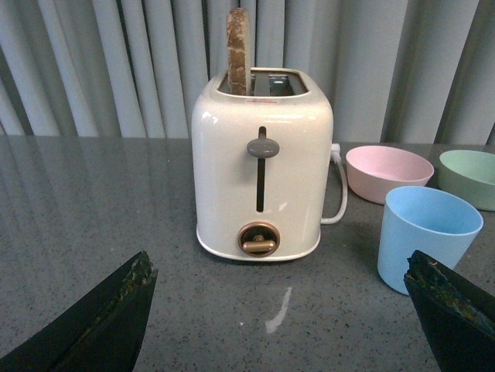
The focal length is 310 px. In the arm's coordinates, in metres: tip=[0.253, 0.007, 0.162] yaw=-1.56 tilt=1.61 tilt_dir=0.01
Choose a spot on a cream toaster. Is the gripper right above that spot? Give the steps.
Cream toaster: at (261, 143)
Where the gripper would land: below the image
Error right in the image ≈ 0.003 m
Error up in the image ≈ 0.139 m
Image right, in the arm's axes = (cos(yaw), sin(yaw)) = (cos(-1.56), sin(-1.56)) = (0.011, -1.000)
Image up, in the arm's axes = (-sin(yaw), cos(yaw)) = (1.000, 0.011)
Move = error right × image right + error up × image up = 0.003 × (0.011, -1.000) + 0.139 × (1.000, 0.011) = (0.139, -0.001) m
New position = tip + move = (0.253, 0.007) + (0.139, -0.001) = (0.392, 0.006) m
Length of the move = √(0.139² + (-0.001)²) = 0.139 m
Lined up (within 0.02 m)? 0.139 ≥ 0.02, so no
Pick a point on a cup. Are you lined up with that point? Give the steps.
Cup: at (427, 220)
Where the gripper would land: below the image
Error right in the image ≈ 0.174 m
Error up in the image ≈ 0.176 m
Image right, in the arm's axes = (cos(yaw), sin(yaw)) = (cos(-1.56), sin(-1.56)) = (0.011, -1.000)
Image up, in the arm's axes = (-sin(yaw), cos(yaw)) = (1.000, 0.011)
Move = error right × image right + error up × image up = 0.174 × (0.011, -1.000) + 0.176 × (1.000, 0.011) = (0.178, -0.172) m
New position = tip + move = (0.253, 0.007) + (0.178, -0.172) = (0.431, -0.165) m
Length of the move = √(0.178² + (-0.172)²) = 0.248 m
Lined up (within 0.02 m)? 0.248 ≥ 0.02, so no
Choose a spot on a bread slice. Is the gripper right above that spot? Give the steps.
Bread slice: at (237, 18)
Where the gripper would land: below the image
Error right in the image ≈ -0.020 m
Error up in the image ≈ 0.260 m
Image right, in the arm's axes = (cos(yaw), sin(yaw)) = (cos(-1.56), sin(-1.56)) = (0.011, -1.000)
Image up, in the arm's axes = (-sin(yaw), cos(yaw)) = (1.000, 0.011)
Move = error right × image right + error up × image up = -0.020 × (0.011, -1.000) + 0.260 × (1.000, 0.011) = (0.260, 0.023) m
New position = tip + move = (0.253, 0.007) + (0.260, 0.023) = (0.513, 0.030) m
Length of the move = √(0.260² + 0.023²) = 0.261 m
Lined up (within 0.02 m)? 0.261 ≥ 0.02, so no
